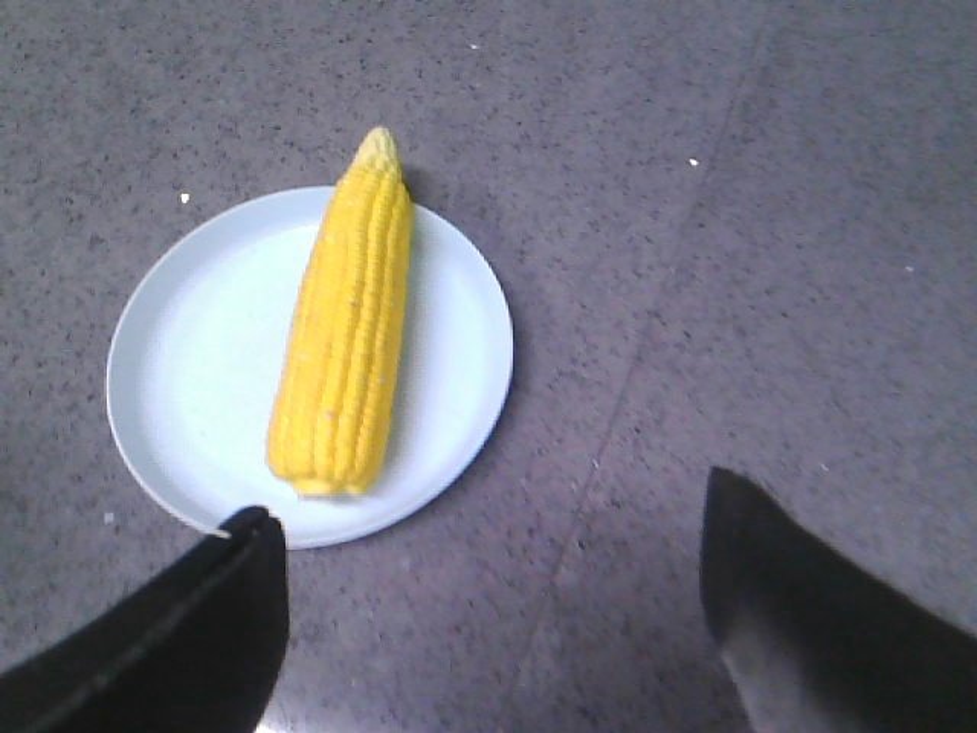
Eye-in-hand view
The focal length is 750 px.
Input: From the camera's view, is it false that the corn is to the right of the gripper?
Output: Yes.
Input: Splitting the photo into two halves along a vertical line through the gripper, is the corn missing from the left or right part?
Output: Right.
